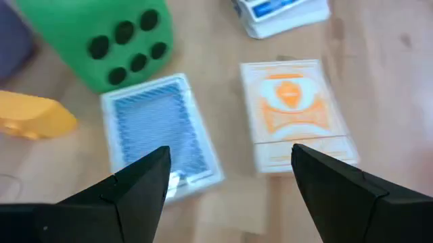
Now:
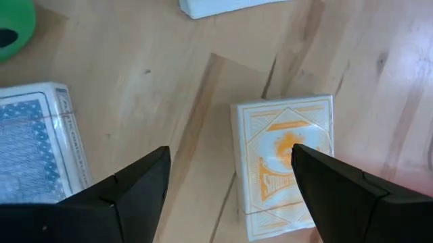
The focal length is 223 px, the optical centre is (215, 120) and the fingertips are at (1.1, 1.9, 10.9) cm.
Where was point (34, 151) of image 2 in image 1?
[175, 112]
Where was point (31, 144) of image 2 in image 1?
[173, 108]
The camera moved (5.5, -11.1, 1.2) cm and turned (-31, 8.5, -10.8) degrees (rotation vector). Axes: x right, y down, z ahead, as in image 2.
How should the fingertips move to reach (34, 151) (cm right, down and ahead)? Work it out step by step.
Match in image 1: (175, 112)
Lens distortion: small
With the camera's turn undone = (175, 112) rotated by (31, -8.5, 10.8) degrees = (143, -42)
Shift in y = -42 - 151 = -193 px
Pixels from centre = -42 - 120 = -162 px
Depth = (focal length · move down - pixels from centre · move ahead) / shift = (223 · (-11.1) - (-162) · 1.2) / (-193) = (-2475.3 - (-194.4)) / (-193) = -2280.9 / (-193) = 11.8 cm
Right of the camera = (x - centre x) · depth / focal length = (34 - 215) · 11.8 / 223 = -9.6 cm
Down from the camera = (y - centre y) · depth / focal length = (151 - 120) · 11.8 / 223 = 1.6 cm
Offset = (right, down, depth) - fingertips = (-9.6, 1.6, 11.8) - (1.1, 1.9, 10.9) = (-10.7, -0.3, 0.9) cm
Would the fingertips close on that exact spot? no
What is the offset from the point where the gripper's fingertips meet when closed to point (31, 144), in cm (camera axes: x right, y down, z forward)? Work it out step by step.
Match in image 1: (173, 108)
Lens distortion: small
With the camera's turn undone = (173, 108) rotated by (31, -8.5, 10.8) degrees = (141, -49)
Shift in y = -49 - 144 = -193 px
Pixels from centre = -49 - 120 = -169 px
Depth = (focal length · move down - pixels from centre · move ahead) / shift = (223 · (-11.1) - (-169) · 1.2) / (-193) = (-2475.3 - (-202.8)) / (-193) = -2272.5 / (-193) = 11.8 cm
Right of the camera ≈ -9.9 cm
Down from the camera ≈ 1.3 cm
Offset = (right, down, depth) - fingertips = (-9.9, 1.3, 11.8) - (1.1, 1.9, 10.9) = (-11.0, -0.6, 0.9) cm
Would the fingertips close on that exact spot? no
